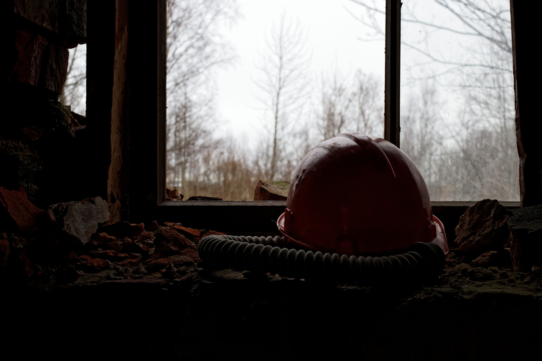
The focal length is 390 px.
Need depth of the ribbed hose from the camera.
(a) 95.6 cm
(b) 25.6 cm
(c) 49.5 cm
c

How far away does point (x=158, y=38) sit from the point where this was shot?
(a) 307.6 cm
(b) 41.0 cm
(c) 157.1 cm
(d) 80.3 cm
d

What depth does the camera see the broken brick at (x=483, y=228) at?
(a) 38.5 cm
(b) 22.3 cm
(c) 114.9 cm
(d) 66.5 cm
d

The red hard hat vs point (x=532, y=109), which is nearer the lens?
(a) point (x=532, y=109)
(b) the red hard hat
b

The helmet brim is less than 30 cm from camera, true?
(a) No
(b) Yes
a

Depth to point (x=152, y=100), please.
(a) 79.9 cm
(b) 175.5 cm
a

